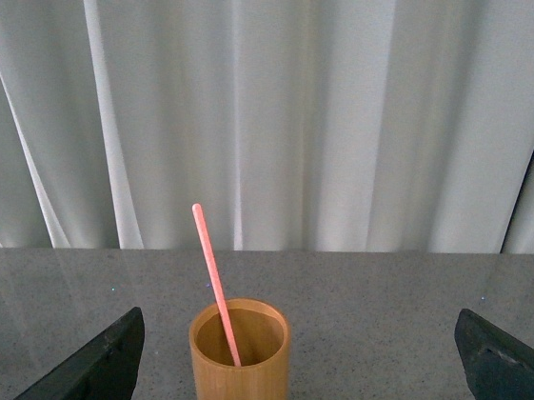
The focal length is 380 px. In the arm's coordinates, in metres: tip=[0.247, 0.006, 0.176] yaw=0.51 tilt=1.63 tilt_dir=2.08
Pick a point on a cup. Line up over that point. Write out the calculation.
Cup: at (240, 399)
Going straight down, the gripper lands: below the image
Gap right in the image ≈ -0.029 m
Gap up in the image ≈ 0.123 m
Image right, in the arm's axes = (cos(yaw), sin(yaw)) = (cos(0.51), sin(0.51)) = (0.873, 0.488)
Image up, in the arm's axes = (-sin(yaw), cos(yaw)) = (-0.488, 0.873)
Move = gap right · image right + gap up · image up = -0.029 · (0.873, 0.488) + 0.123 · (-0.488, 0.873) = (-0.085, 0.093) m
New position = tip + move = (0.247, 0.006) + (-0.085, 0.093) = (0.162, 0.099) m
Distance to move = √((-0.085)² + 0.093²) = 0.126 m
Lined up before the move (within 0.02 m)? 0.126 ≥ 0.02, so no
